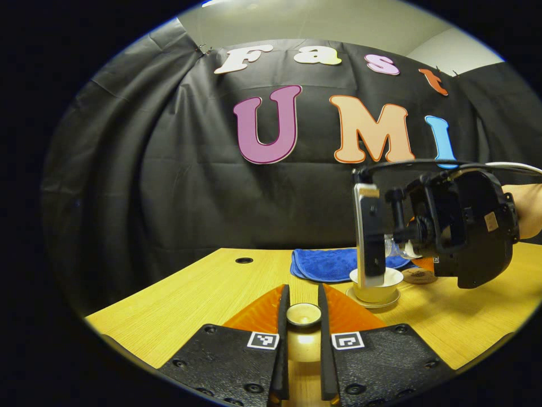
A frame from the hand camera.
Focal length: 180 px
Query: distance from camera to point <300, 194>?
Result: approximately 0.582 m
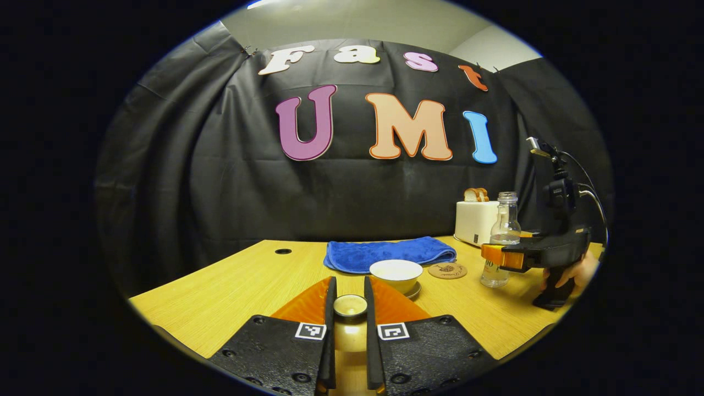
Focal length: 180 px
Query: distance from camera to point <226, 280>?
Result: approximately 0.241 m
